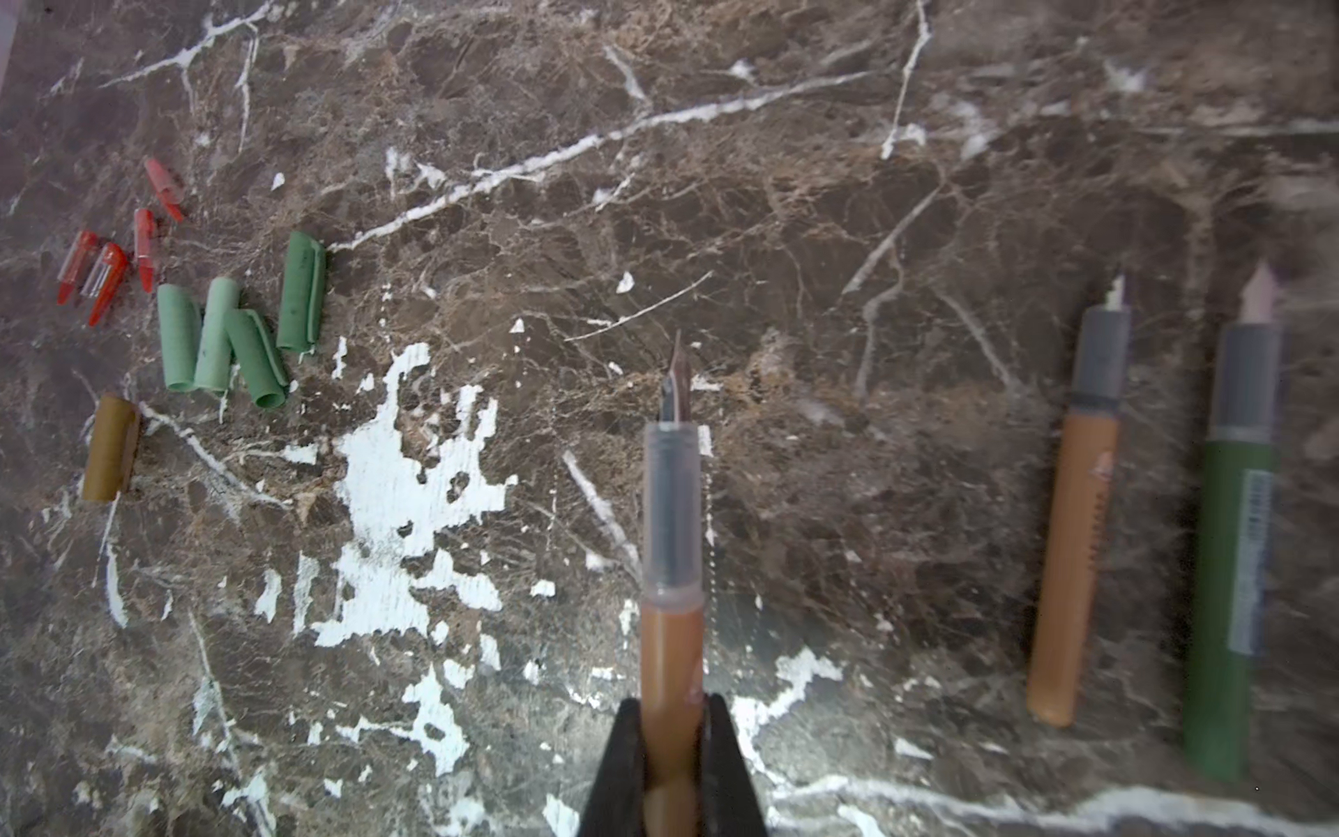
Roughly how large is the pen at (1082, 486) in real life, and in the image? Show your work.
Real size ≈ 11.6 cm
Edges: (1048, 722), (1111, 288)
Apparent size = √((1111 - 1048)² + (722 - 288)²) = 439 px
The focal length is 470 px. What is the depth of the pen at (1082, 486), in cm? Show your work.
Depth = focal length · real size / apparent size = 470 · 11.6 / 439 = 12.4 cm
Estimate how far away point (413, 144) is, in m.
0.237
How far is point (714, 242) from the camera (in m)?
0.181
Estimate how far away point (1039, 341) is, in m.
0.145
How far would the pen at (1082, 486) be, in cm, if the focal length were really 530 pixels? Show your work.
Depth = focal length · real size / apparent size = 530 · 11.6 / 439 = 14.0 cm
